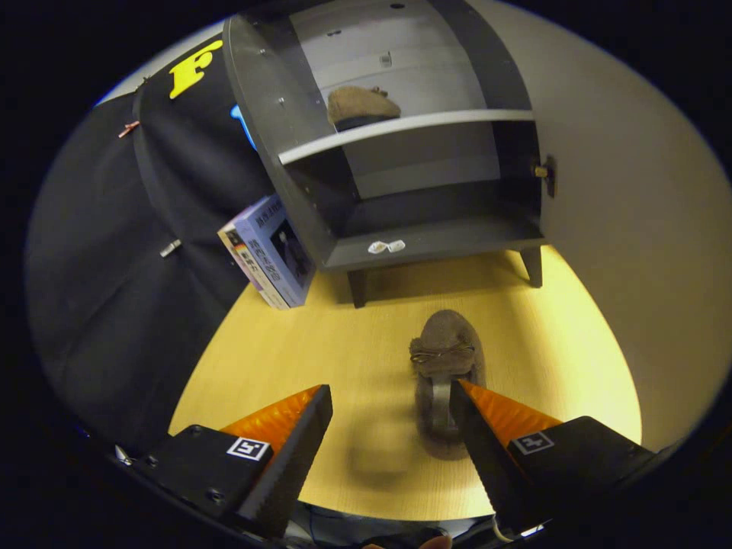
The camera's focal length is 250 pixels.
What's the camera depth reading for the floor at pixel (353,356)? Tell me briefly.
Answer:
40.2 cm, roughly.
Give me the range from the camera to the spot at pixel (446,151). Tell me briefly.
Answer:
About 47.5 cm.
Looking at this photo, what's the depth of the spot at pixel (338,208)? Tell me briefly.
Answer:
It's roughly 47.0 cm from the lens.
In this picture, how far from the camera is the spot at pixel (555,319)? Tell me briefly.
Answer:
Depth: 32.1 cm.
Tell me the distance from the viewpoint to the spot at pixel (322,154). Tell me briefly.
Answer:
The depth is 41.7 cm.
